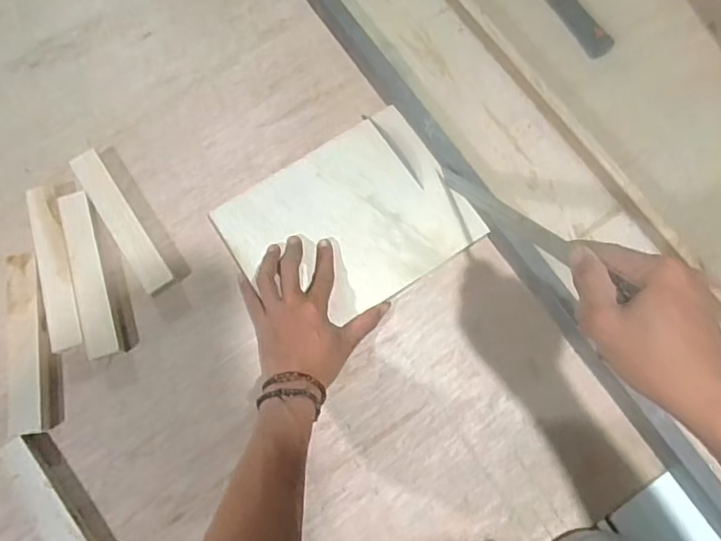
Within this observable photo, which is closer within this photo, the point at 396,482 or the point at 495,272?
the point at 396,482

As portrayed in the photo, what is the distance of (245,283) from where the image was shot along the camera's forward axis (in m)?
0.602

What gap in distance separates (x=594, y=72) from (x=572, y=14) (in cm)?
8.1

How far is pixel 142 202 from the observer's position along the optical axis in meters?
0.637

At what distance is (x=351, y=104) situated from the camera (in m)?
0.676

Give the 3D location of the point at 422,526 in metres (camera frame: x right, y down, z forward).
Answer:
(0.062, 0.254, 0.545)

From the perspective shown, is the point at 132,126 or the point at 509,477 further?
the point at 132,126

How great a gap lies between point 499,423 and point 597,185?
0.957 ft

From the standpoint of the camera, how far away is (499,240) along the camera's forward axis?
2.016 ft

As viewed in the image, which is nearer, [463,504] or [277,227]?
[463,504]

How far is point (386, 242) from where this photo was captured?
1.997 ft

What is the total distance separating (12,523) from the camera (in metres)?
0.560

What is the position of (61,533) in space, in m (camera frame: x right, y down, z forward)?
(-0.293, 0.258, 0.540)

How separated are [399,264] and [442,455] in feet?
0.671

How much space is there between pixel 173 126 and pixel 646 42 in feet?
1.962

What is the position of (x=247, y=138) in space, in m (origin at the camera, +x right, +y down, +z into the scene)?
(-0.137, -0.160, 0.667)

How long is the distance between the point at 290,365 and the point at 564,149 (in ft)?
1.315

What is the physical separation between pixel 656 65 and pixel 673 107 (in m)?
0.059

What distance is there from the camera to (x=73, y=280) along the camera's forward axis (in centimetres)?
60.2

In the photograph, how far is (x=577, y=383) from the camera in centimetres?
58.0

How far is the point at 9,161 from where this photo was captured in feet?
2.125
